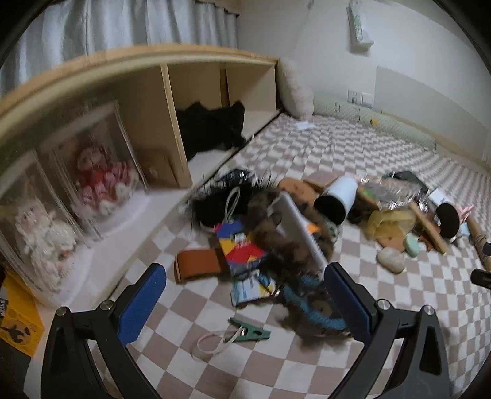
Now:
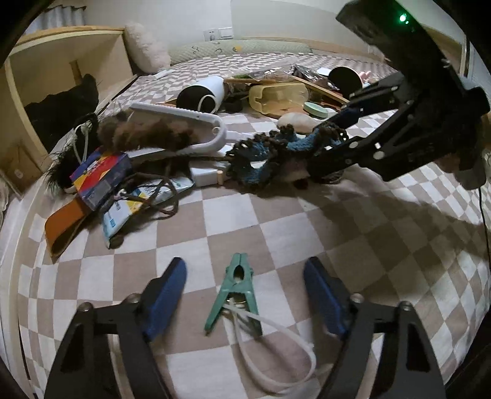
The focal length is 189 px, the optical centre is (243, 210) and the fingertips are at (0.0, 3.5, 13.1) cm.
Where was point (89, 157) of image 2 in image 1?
[234, 221]
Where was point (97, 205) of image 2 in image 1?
[236, 273]
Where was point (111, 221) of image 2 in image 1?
[244, 292]
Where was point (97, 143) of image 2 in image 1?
[242, 210]
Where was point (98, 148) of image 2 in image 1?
[241, 215]
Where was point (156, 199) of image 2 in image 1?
[276, 294]
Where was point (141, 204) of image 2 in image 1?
[268, 294]
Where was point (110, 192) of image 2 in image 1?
[248, 269]
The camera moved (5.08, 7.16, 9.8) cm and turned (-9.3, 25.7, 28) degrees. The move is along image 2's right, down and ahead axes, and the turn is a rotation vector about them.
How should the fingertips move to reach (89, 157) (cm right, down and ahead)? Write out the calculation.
In image 1: (234, 221)
Lens distortion: too large to triangulate
Depth ≈ 16.2 cm
Right of the camera ≈ -18.3 cm
Down from the camera ≈ -6.3 cm
From the fingertips = (right, down, depth) - fingertips = (-18.3, -6.3, 16.2) - (0.0, 3.5, 13.1) = (-18.3, -9.8, 3.1) cm
Between the fingers? no
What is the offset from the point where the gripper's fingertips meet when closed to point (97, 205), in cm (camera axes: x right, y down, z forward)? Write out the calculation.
In image 1: (236, 273)
Lens distortion: too large to triangulate
Depth ≈ 13.2 cm
Right of the camera ≈ -13.2 cm
Down from the camera ≈ -0.5 cm
From the fingertips = (right, down, depth) - fingertips = (-13.2, -0.5, 13.2) - (0.0, 3.5, 13.1) = (-13.2, -4.0, 0.1) cm
Between the fingers? no
